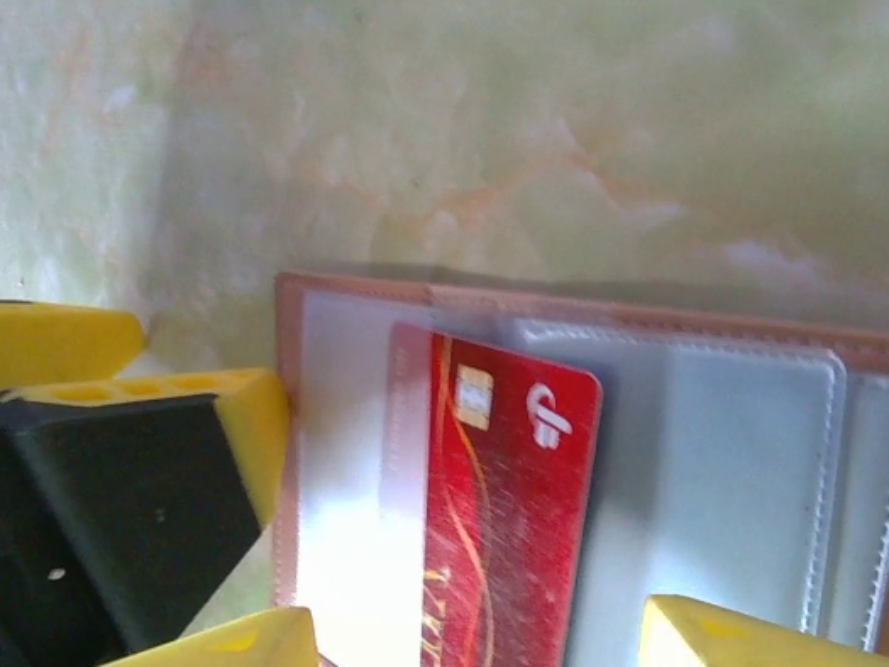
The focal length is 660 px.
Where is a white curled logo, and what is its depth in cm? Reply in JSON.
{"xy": [549, 424], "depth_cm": 12.4}
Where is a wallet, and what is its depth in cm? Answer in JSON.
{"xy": [796, 474], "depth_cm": 9.9}
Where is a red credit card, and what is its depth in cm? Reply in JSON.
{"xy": [515, 418], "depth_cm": 12.8}
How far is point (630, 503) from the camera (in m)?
0.118
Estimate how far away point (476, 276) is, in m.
0.137
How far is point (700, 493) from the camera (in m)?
0.109
